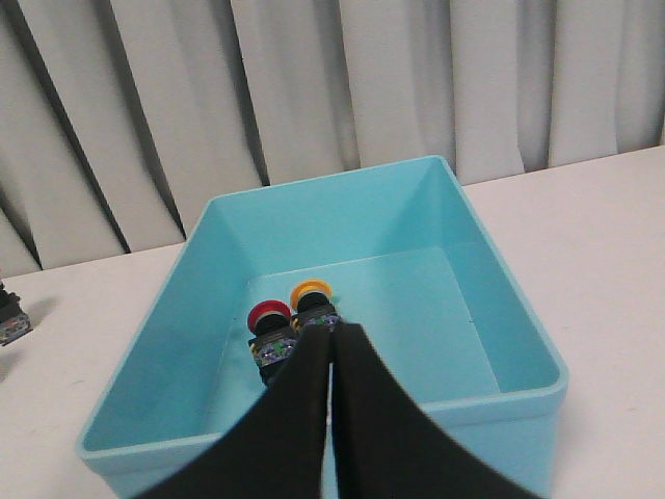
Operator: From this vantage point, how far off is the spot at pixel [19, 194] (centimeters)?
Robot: Estimated at 65.2 cm.
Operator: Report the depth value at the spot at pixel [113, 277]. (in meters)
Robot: Roughly 0.645 m.
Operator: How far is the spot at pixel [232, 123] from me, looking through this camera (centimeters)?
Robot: 61.5 cm, roughly.
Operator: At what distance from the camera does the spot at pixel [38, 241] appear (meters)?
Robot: Estimated at 0.681 m.
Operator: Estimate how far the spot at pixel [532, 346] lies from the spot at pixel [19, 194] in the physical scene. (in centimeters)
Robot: Estimated: 63.8 cm.
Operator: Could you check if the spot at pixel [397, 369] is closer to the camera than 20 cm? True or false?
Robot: False.
